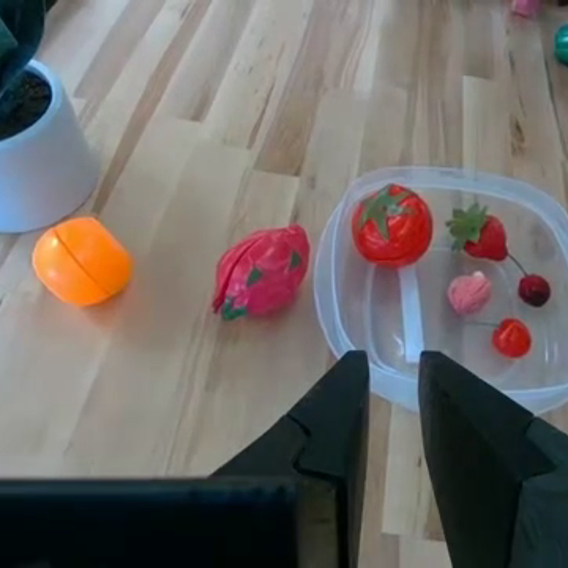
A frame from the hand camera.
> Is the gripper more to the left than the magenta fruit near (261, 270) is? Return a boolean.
false
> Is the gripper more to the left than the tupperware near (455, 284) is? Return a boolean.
true
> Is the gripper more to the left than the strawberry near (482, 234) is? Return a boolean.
true
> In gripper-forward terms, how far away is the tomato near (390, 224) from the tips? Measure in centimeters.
roughly 20.2cm
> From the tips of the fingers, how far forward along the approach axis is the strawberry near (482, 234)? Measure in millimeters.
roughly 246mm
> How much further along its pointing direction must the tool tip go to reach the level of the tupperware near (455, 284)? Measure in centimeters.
roughly 23.2cm
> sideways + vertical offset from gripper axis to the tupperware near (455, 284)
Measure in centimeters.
5.6cm right / 6.0cm down
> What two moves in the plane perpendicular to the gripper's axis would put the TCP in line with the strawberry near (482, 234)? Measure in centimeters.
7.5cm right / 2.8cm down
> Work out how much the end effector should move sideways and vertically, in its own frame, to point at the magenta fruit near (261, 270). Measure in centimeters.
6.7cm left / 3.6cm down
